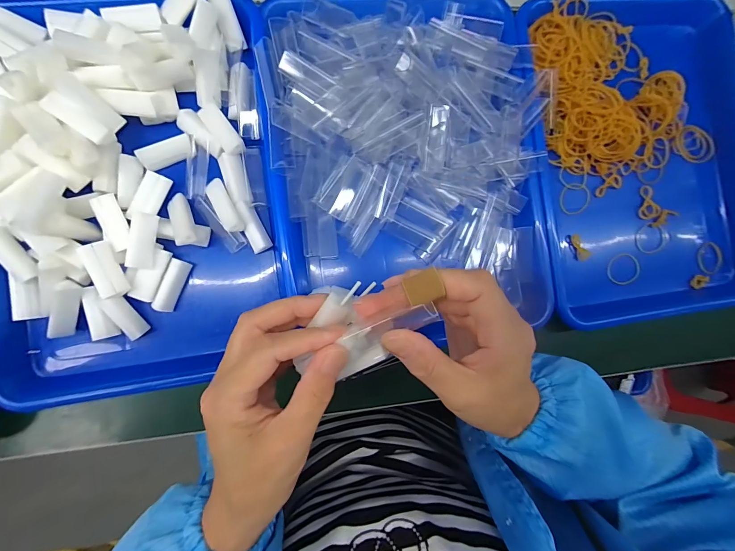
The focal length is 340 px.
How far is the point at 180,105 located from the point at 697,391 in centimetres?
165.6

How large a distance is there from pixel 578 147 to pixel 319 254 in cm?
28.8

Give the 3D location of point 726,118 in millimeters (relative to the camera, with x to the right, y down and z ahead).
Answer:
(383, -168, 364)

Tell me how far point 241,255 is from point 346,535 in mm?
234

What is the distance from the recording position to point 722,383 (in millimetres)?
1044

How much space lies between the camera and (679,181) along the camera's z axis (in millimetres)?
418

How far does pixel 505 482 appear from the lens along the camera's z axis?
251 mm

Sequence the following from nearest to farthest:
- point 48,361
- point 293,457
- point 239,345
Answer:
point 293,457, point 239,345, point 48,361

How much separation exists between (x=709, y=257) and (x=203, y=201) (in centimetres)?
52.6

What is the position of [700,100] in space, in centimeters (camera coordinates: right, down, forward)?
(37.1, -19.5, 37.9)

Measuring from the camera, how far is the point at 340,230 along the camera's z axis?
12.40 inches

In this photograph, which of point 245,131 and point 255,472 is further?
point 245,131

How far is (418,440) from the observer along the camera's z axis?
1.226 ft

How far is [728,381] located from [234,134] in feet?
4.797

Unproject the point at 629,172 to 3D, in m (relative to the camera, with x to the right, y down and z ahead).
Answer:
(0.276, -0.109, 0.359)

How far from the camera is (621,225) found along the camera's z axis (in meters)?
0.361

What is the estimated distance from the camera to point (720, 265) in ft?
1.225

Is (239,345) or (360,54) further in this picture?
(360,54)

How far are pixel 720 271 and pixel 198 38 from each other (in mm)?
571

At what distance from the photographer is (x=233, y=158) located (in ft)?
0.986

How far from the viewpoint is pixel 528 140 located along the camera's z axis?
1.070ft

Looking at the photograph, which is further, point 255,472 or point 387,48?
point 387,48

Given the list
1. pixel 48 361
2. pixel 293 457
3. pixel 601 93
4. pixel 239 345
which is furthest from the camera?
pixel 601 93
